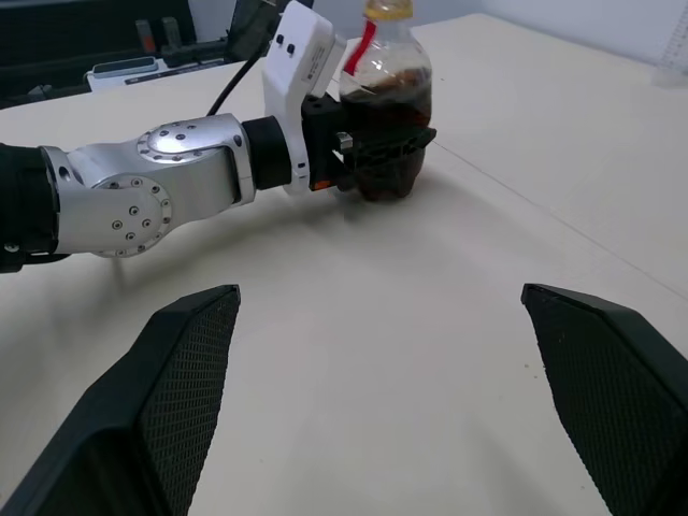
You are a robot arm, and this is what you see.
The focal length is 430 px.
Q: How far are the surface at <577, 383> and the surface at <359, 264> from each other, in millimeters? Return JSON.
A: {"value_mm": 229}
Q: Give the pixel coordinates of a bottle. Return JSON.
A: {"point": [389, 102]}
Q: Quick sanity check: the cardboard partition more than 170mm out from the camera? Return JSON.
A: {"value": null}
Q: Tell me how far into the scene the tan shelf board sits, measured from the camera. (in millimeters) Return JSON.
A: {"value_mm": null}
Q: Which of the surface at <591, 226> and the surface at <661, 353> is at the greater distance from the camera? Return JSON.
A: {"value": "surface at <591, 226>"}
